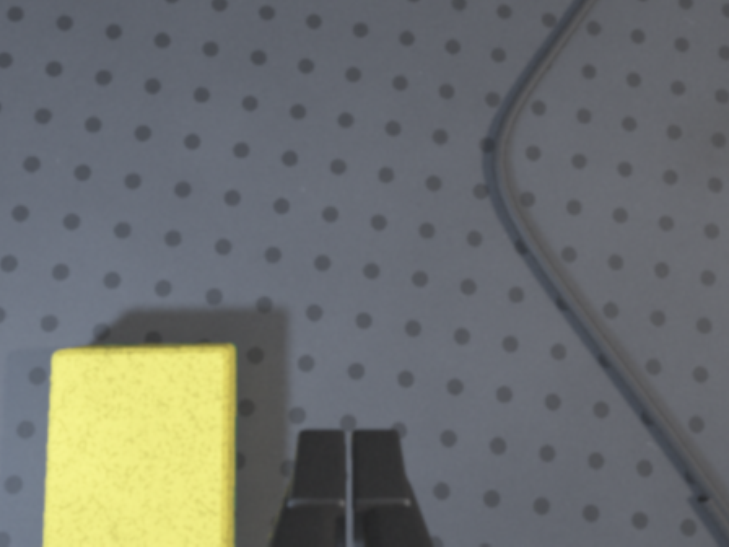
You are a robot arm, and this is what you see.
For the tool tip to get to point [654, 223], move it 0.14 m to the right, 0.01 m up and 0.17 m forward.
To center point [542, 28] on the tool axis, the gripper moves 0.09 m to the right and 0.10 m up.
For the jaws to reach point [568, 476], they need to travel 0.10 m to the right, 0.10 m down and 0.13 m forward.
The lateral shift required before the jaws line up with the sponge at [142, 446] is 0.08 m to the left.
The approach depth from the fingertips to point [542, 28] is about 0.20 m.
